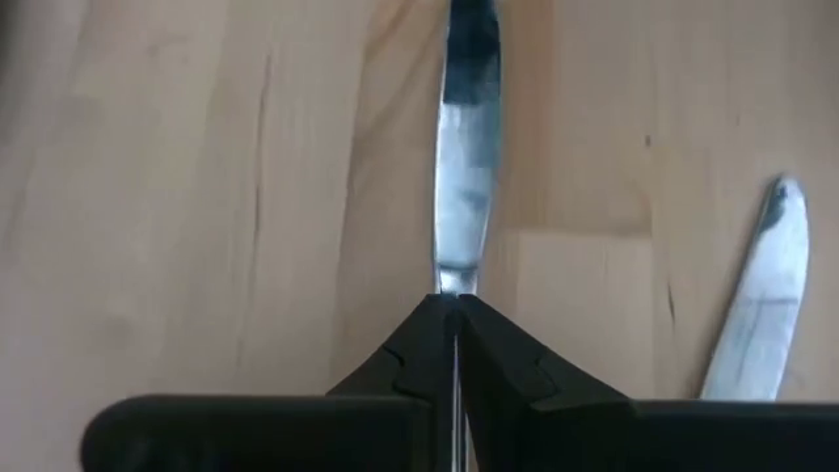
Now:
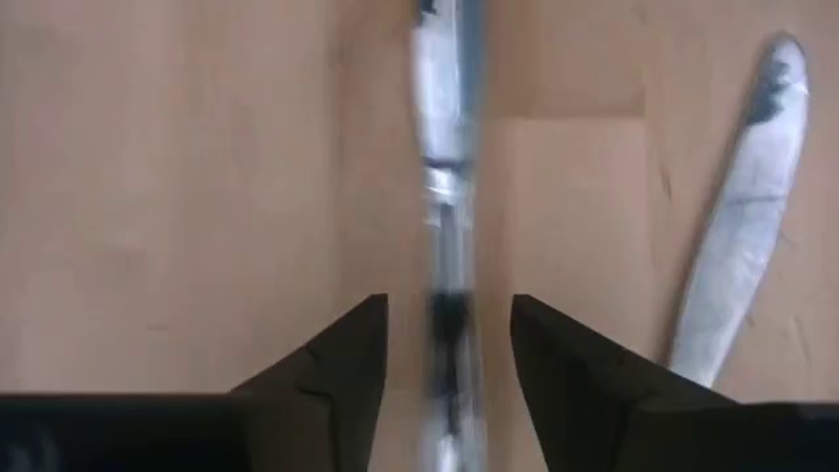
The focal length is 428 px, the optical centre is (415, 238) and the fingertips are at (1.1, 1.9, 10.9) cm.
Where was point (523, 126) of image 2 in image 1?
[530, 238]
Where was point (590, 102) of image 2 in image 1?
[598, 219]
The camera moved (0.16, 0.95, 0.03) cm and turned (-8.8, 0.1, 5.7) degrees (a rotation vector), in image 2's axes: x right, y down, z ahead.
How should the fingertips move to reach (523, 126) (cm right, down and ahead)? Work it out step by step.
Match in image 1: (530, 238)
Lens distortion: small
With the camera's turn undone = (530, 238) rotated by (8.8, -0.1, -5.7) degrees = (527, 160)
Parallax in y = 160 − 126 = 34 px
Pixels from centre = 160 − 238 = -78 px
Depth = (focal length × move down − pixels from centre × move ahead) ÷ parallax = (428 × 0.95 − (-78) × 0.03) ÷ 34 = (406.6 − (-2.34)) ÷ 34 = 408.94 ÷ 34 = 12.0 cm
Right of the camera = (x − centre x) × depth ÷ focal length = (523 − 415) × 12.0 ÷ 428 = 3.0 cm
Down from the camera = (y − centre y) × depth ÷ focal length = (126 − 238) × 12.0 ÷ 428 = -3.1 cm
From the fingertips = (right, down, depth) − fingertips = (3.0, -3.1, 12.0) − (1.1, 1.9, 10.9) = (1.9, -5.0, 1.1) cm
Between the fingers? no
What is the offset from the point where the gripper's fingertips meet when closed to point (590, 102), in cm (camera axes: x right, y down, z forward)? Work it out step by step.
Match in image 1: (598, 219)
Lens distortion: small
With the camera's turn undone = (598, 219) rotated by (8.8, -0.1, -5.7) degrees = (595, 134)
Parallax in y = 134 − 102 = 32 px
Pixels from centre = 134 − 238 = -104 px
Depth = (focal length × move down − pixels from centre × move ahead) ÷ parallax = (428 × 0.95 − (-104) × 0.03) ÷ 32 = (406.6 − (-3.12)) ÷ 32 = 409.72 ÷ 32 = 12.8 cm
Right of the camera = (x − centre x) × depth ÷ focal length = (590 − 415) × 12.8 ÷ 428 = 5.2 cm
Down from the camera = (y − centre y) × depth ÷ focal length = (102 − 238) × 12.8 ÷ 428 = -4.1 cm
From the fingertips = (right, down, depth) − fingertips = (5.2, -4.1, 12.8) − (1.1, 1.9, 10.9) = (4.1, -6.0, 1.9) cm
Between the fingers? no
